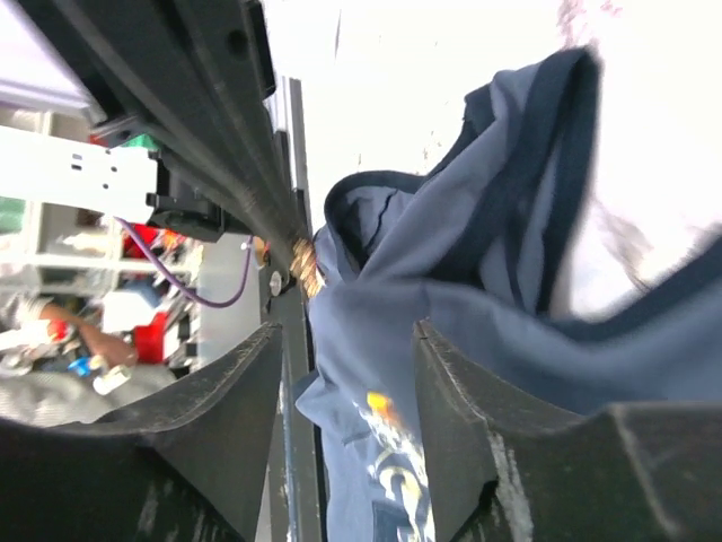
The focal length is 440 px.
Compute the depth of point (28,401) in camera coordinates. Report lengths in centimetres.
Around 92.4 cm.

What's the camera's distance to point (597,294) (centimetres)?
Close to 19.6 cm.

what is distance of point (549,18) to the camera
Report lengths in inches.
The camera is 8.9 in from point (549,18).

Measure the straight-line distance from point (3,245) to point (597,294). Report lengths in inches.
Straight line: 91.5 in.

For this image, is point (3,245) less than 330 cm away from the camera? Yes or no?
yes

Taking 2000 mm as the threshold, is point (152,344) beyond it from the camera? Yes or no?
no

